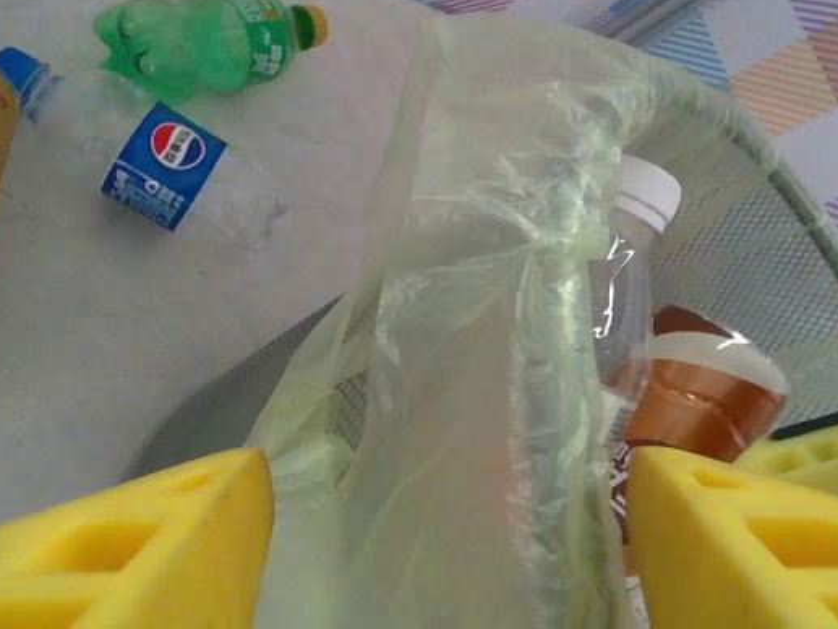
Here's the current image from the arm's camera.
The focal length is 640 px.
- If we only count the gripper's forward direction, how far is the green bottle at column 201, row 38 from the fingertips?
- 31.3 cm along the approach axis.
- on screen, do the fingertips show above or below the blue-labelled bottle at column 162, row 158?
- In the photo, the fingertips are below the blue-labelled bottle at column 162, row 158.
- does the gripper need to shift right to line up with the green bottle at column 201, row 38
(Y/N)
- N
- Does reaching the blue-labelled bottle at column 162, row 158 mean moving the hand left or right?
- For the blue-labelled bottle at column 162, row 158, it's left.
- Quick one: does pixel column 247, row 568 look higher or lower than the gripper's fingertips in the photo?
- In the photo, pixel column 247, row 568 appears lower than the gripper's fingertips.
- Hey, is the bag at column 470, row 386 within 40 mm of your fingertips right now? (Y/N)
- Y
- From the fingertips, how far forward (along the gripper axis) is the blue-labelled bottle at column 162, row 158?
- 23.8 cm along the approach axis.
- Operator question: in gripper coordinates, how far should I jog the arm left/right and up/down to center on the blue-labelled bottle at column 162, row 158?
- You'd move 14.2 cm left and 3.0 cm down.
